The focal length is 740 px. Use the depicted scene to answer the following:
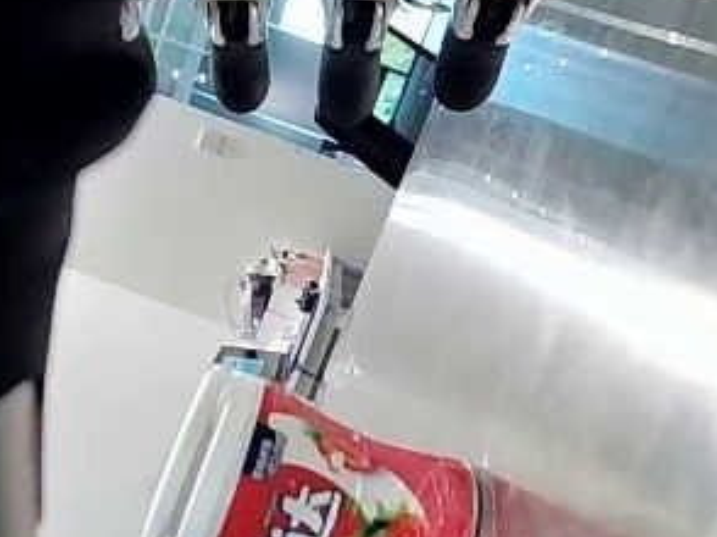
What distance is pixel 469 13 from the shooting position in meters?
0.160

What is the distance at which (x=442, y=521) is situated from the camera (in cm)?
24.0

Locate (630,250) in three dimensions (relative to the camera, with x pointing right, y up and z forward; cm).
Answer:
(7.9, 0.6, 23.4)

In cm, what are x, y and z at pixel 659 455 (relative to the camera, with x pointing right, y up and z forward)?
(6.5, -4.0, 17.7)

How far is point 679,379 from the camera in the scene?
18.3cm

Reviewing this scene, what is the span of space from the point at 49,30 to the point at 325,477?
195 mm

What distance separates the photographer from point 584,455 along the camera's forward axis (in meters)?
0.211

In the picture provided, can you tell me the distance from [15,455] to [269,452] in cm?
15.7

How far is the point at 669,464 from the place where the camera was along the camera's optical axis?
172mm

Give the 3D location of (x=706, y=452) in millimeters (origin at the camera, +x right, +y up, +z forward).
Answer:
(68, -36, 163)

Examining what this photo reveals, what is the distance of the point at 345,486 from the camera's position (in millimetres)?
230

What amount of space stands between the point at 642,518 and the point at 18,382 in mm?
148

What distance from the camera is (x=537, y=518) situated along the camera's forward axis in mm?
218

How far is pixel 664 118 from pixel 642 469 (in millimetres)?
117

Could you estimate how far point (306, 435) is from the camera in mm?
226

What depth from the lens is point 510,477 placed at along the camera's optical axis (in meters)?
0.250
